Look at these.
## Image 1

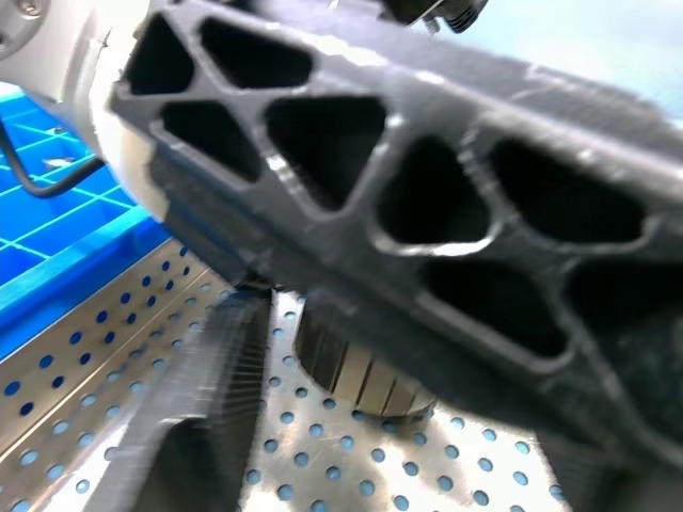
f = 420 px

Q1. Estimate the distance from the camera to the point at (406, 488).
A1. 17.2 cm

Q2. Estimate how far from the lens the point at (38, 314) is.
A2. 18.5 cm

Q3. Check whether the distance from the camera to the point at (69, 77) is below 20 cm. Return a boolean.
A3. True

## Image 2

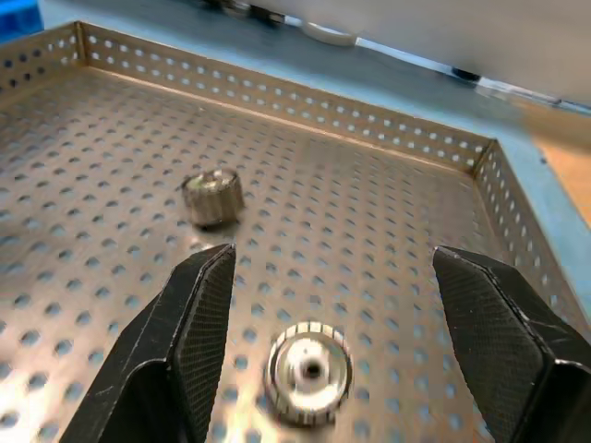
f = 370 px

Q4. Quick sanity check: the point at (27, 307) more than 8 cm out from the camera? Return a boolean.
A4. True

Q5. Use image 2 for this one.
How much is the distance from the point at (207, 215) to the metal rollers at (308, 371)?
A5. 10.4 cm

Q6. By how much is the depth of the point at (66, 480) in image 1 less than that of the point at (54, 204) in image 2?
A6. 3.0 cm

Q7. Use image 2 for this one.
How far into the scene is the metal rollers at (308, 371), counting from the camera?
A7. 15.1 cm

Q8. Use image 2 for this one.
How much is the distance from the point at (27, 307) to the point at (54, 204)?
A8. 7.0 cm

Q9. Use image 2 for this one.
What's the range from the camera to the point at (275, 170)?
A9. 27.8 cm

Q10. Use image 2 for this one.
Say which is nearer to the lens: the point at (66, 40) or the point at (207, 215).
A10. The point at (207, 215)

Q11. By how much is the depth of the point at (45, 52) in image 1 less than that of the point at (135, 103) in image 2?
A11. 21.5 cm

